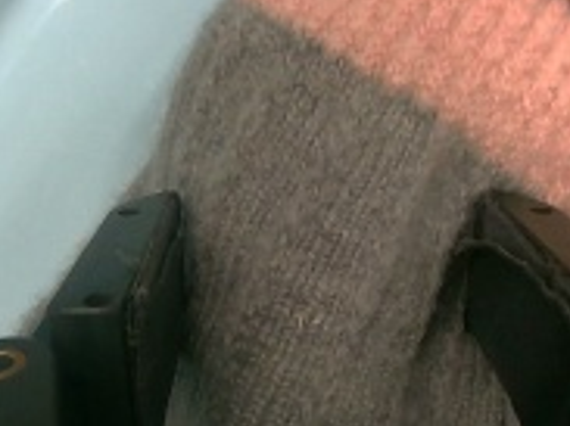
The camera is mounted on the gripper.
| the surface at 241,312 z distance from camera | 9.6 centimetres |
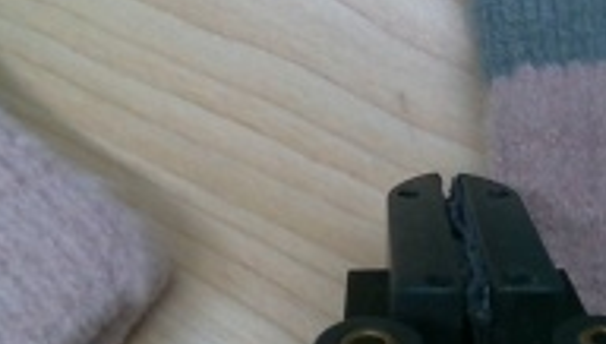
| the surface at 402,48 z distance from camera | 13.2 centimetres |
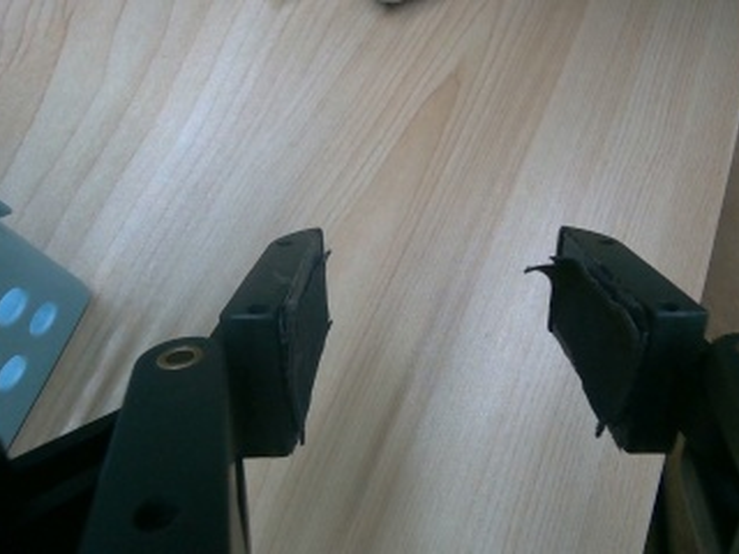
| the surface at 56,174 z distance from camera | 17.3 centimetres |
